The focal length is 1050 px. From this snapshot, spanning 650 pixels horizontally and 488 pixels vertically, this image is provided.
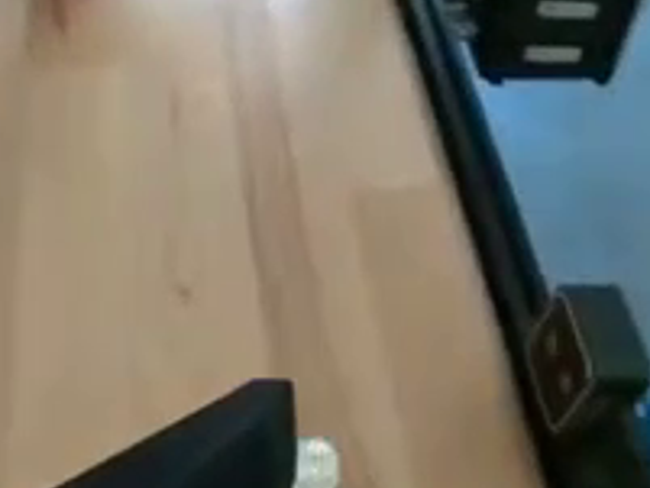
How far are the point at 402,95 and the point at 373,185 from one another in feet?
0.230

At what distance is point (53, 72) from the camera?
0.523 m

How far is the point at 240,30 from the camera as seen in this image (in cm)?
56.1

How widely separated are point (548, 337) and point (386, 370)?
6.8cm

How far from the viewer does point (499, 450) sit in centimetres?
40.6

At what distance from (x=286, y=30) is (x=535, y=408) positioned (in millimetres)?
255

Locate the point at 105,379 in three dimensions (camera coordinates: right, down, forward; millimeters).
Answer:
(-81, 51, 412)

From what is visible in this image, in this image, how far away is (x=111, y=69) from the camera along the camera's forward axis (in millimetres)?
530

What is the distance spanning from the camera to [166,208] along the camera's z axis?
0.473 meters

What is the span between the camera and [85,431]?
39.7cm

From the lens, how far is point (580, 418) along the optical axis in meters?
0.378

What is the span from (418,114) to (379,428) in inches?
7.42

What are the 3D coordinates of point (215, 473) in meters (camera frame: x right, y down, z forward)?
(-0.008, 0.018, 0.086)

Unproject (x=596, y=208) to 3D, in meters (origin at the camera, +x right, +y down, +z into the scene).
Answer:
(0.451, -0.059, 1.686)

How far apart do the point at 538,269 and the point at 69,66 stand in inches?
9.71

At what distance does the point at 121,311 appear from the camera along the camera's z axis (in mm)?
434

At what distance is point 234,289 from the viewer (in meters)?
0.446

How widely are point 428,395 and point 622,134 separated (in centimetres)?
150.0
